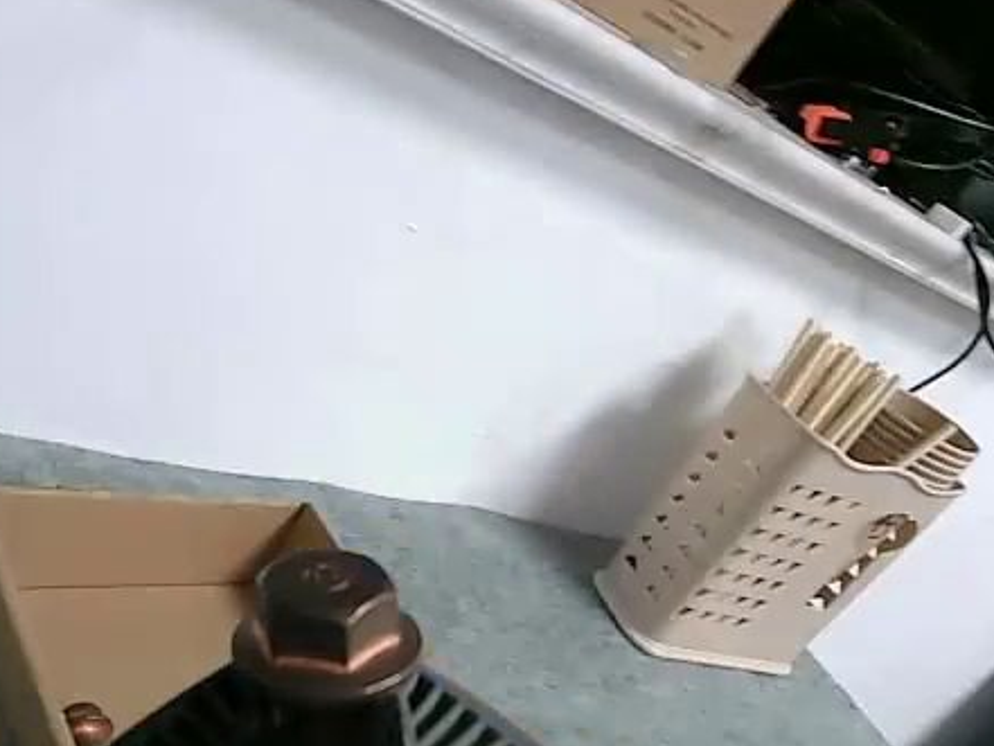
Physically, the perforated beige holder near (781,535) is about 21 centimeters in length.
